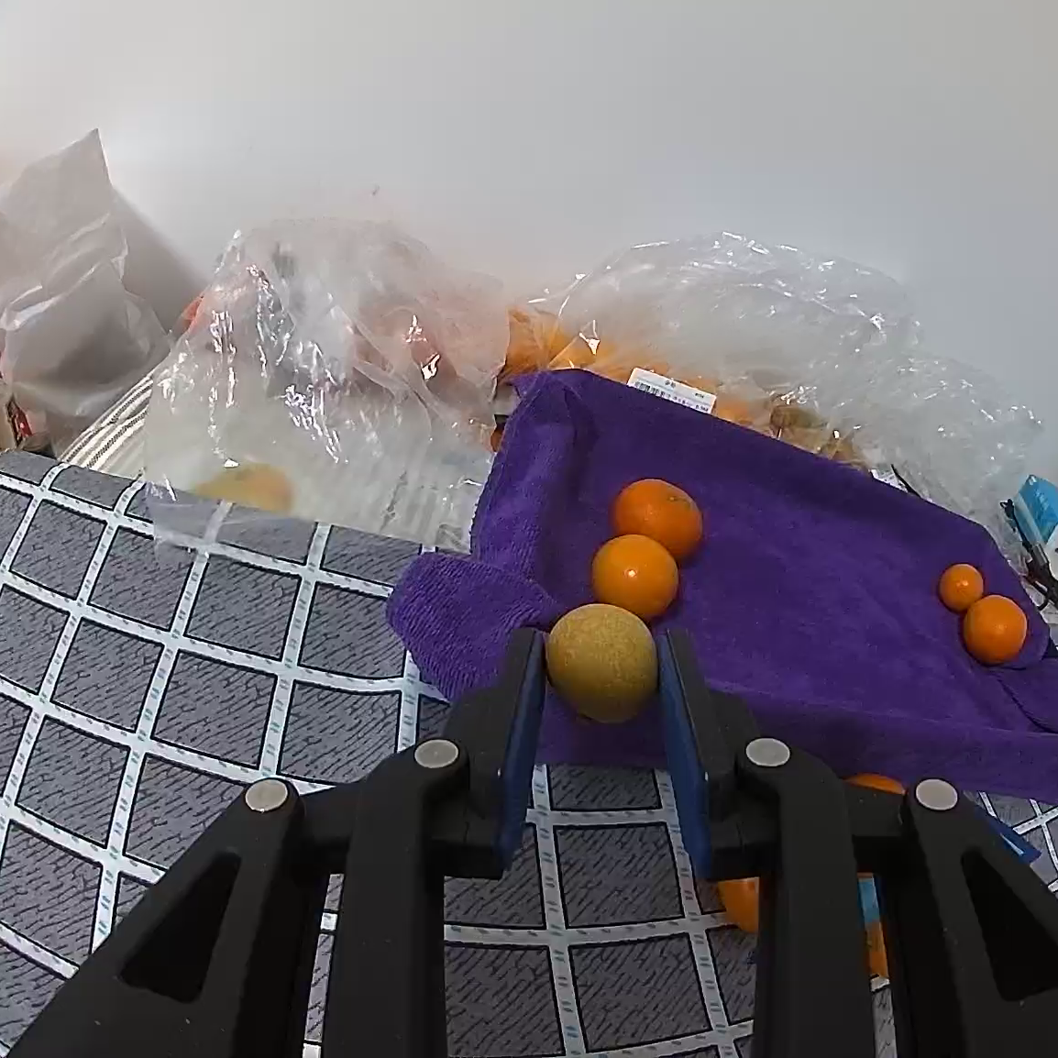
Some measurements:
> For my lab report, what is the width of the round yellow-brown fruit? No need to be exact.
2 centimeters
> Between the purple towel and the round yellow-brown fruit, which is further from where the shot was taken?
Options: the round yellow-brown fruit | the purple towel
the purple towel
